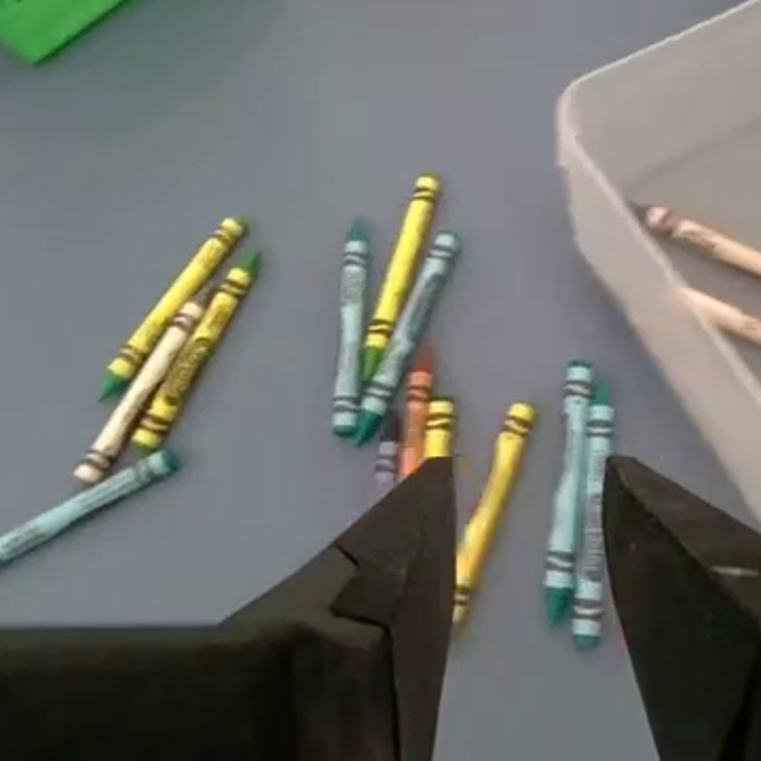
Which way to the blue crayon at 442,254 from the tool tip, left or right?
left

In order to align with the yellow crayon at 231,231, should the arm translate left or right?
left

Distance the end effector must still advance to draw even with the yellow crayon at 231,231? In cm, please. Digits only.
19.1

